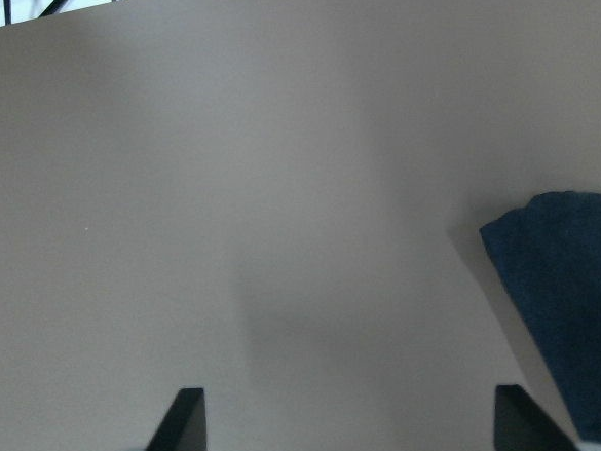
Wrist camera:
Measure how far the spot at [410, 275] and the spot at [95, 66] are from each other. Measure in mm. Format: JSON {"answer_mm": 209}
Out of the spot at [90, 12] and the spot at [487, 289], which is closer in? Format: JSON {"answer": "spot at [487, 289]"}
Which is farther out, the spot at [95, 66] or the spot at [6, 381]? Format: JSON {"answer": "spot at [95, 66]"}
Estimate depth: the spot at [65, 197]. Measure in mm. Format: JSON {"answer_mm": 252}
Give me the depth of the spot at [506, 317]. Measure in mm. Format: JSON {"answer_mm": 232}
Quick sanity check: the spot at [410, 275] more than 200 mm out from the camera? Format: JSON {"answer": true}
